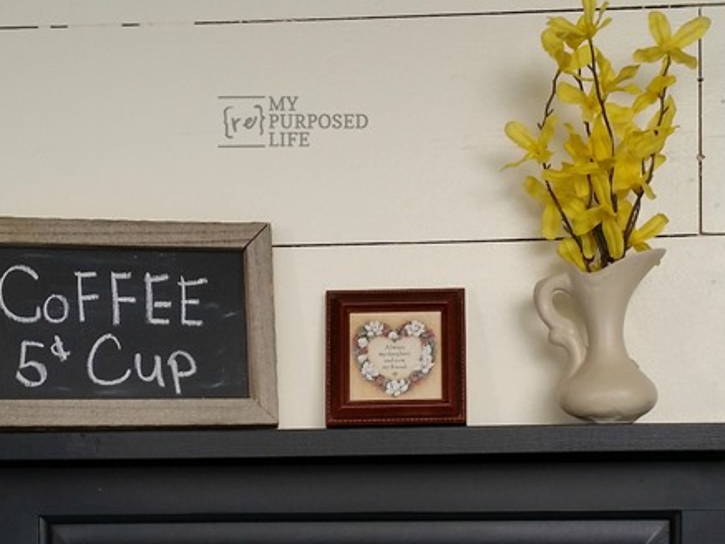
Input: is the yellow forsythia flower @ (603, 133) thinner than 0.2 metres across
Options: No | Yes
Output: Yes
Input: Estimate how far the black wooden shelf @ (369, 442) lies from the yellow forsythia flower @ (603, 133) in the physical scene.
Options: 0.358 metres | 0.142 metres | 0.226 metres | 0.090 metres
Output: 0.226 metres
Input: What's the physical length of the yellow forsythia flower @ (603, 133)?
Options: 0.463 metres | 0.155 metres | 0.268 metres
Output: 0.155 metres
